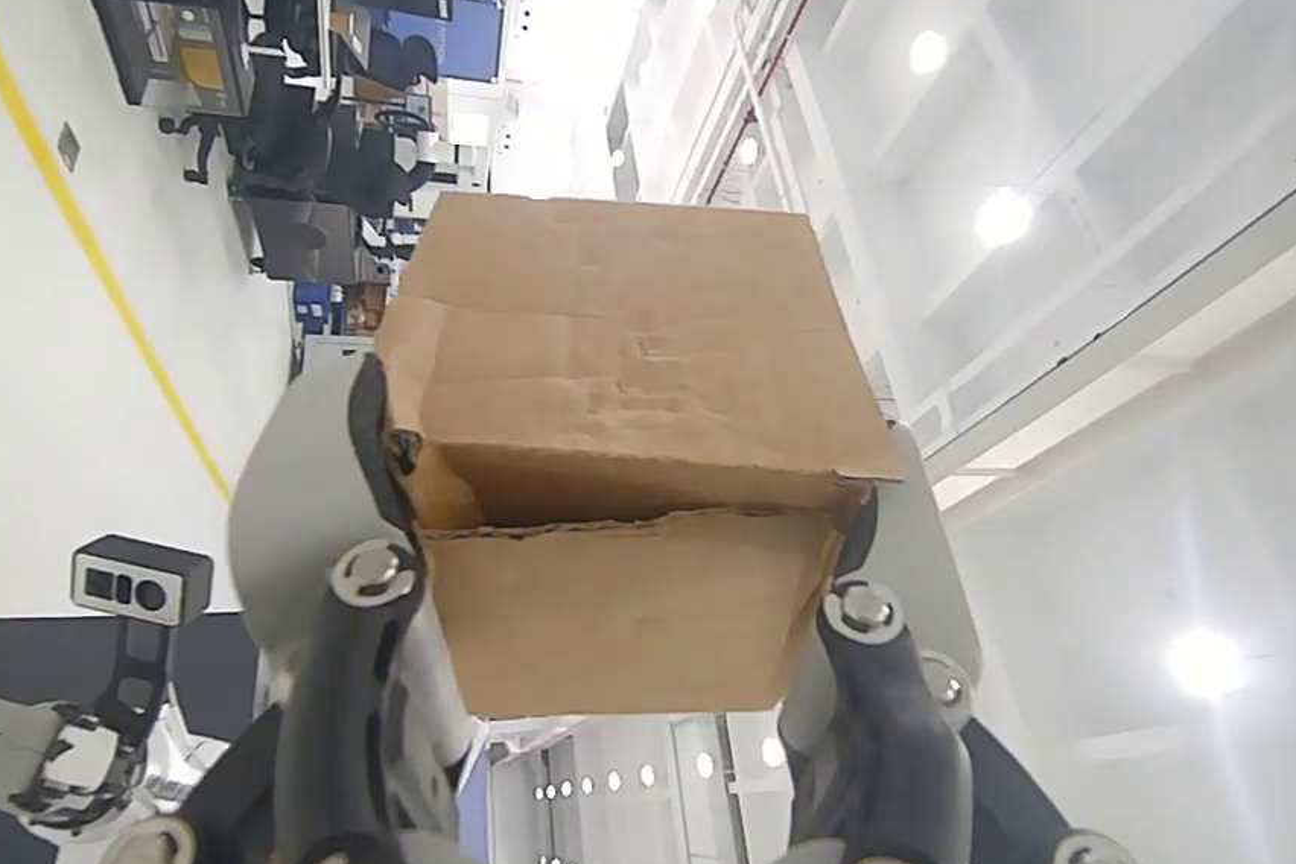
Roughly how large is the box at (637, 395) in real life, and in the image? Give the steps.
Real size ≈ 10.4 cm
Edge pixels: (633, 204), (645, 712)
Size in the image = √((645 − 633)² + (712 − 204)²) = 508 px
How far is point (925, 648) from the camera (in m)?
0.089
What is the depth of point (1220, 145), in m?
5.083
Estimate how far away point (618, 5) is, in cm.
765.8
